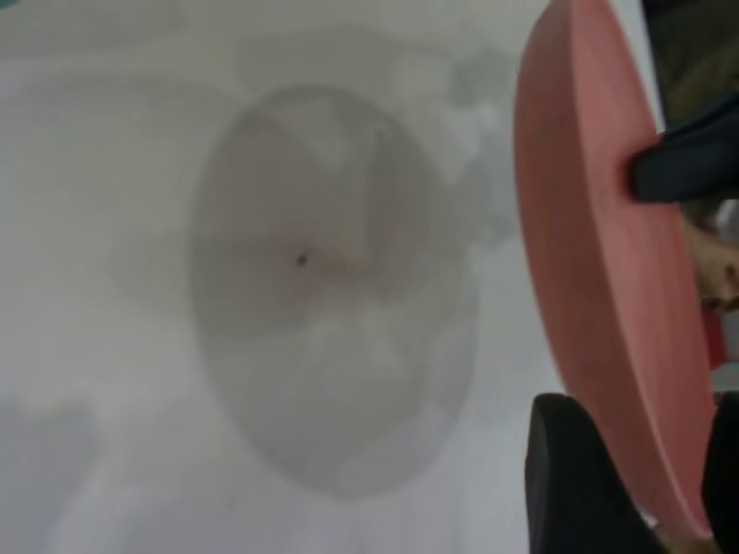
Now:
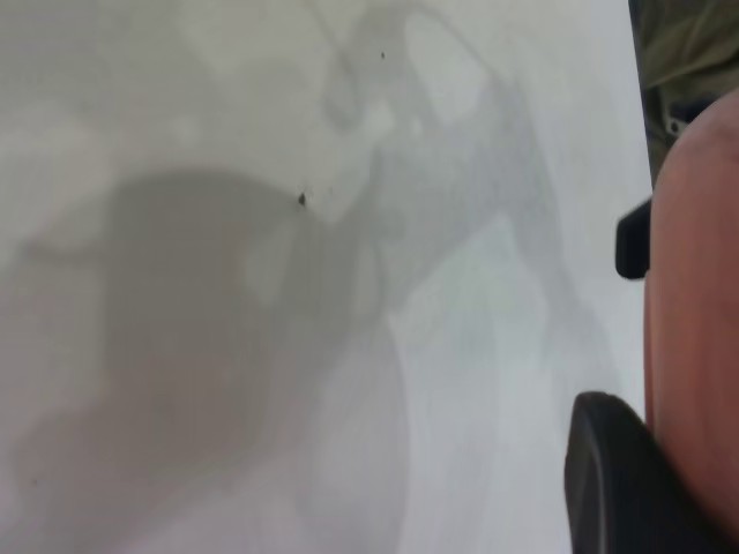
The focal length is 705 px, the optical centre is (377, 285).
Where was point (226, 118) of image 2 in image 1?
[242, 200]
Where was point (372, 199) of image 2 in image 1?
[376, 258]
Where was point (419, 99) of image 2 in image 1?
[422, 170]
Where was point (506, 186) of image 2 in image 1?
[513, 240]
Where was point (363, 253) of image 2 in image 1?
[368, 305]
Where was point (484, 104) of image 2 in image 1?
[488, 168]
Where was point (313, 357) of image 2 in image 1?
[321, 395]
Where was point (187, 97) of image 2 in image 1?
[208, 186]
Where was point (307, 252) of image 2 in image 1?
[315, 306]
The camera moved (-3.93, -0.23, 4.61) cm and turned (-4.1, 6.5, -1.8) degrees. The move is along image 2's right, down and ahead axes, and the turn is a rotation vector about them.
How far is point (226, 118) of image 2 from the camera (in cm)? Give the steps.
Same point in image 1: (242, 200)
Lens distortion: small
With the camera's turn undone = (242, 200) rotated by (4.1, -6.5, 1.8) degrees = (158, 139)
Parallax in x = 158 - 226 = -68 px
Pixels from centre = 158 - 377 = -219 px
Depth = (focal length * move right - pixels from centre * move ahead) / parallax = (705 * (-3.93) - (-219) * 4.61) / (-68) = (-2770.65 - (-1009.59)) / (-68) = -1761.06 / (-68) = 25.9 cm
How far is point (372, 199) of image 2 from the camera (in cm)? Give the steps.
Same point in image 1: (376, 258)
Lens distortion: small
With the camera's turn undone = (376, 258) rotated by (4.1, -6.5, 1.8) degrees = (297, 206)
Parallax in x = 297 - 372 = -75 px
Pixels from centre = 297 - 377 = -80 px
Depth = (focal length * move right - pixels from centre * move ahead) / parallax = (705 * (-3.93) - (-80) * 4.61) / (-75) = (-2770.65 - (-368.8)) / (-75) = -2401.85 / (-75) = 32.0 cm
